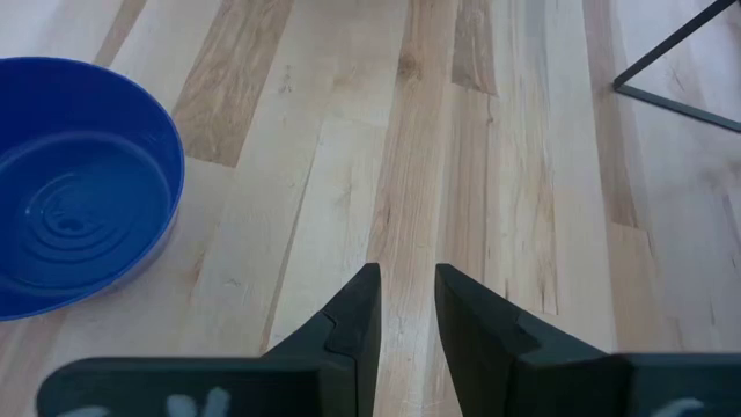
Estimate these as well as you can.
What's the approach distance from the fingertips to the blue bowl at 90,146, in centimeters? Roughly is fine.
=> 11 cm
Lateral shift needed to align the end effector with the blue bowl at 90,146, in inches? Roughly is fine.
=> left by 6 in
